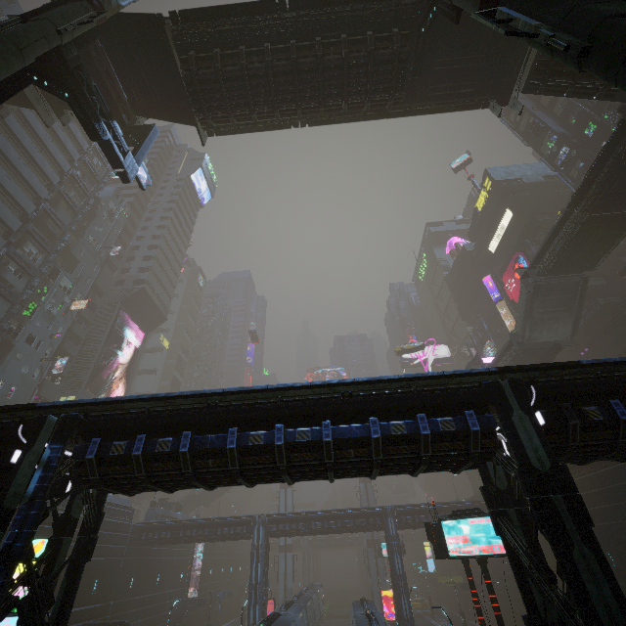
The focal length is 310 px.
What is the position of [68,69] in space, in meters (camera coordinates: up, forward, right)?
(10.14, 13.05, -10.18)

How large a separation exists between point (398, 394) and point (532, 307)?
26578 mm

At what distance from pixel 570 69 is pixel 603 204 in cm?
1007

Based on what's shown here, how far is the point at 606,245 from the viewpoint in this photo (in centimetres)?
2430

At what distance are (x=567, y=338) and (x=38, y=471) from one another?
126 ft

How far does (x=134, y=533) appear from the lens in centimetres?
3256

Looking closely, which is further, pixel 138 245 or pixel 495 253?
pixel 138 245

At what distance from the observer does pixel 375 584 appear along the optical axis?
4672 centimetres

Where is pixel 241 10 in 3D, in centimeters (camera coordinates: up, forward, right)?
(1520, 1572, -361)

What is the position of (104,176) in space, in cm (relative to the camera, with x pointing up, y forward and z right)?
(2150, 4931, -3290)

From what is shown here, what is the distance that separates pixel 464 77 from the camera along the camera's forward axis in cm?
1777

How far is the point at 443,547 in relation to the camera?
15.4 meters

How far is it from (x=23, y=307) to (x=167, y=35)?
32.7 m

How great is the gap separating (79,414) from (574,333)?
125 ft

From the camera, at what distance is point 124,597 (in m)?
30.5

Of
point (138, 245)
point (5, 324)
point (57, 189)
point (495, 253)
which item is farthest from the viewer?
point (138, 245)

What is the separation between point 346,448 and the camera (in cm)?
898

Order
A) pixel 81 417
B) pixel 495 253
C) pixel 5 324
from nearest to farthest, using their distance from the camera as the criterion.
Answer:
pixel 81 417 < pixel 5 324 < pixel 495 253

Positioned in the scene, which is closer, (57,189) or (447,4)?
(447,4)

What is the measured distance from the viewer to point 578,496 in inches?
292

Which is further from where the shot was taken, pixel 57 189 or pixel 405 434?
pixel 57 189

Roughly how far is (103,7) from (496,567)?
193 ft

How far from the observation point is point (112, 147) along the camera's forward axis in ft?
51.7
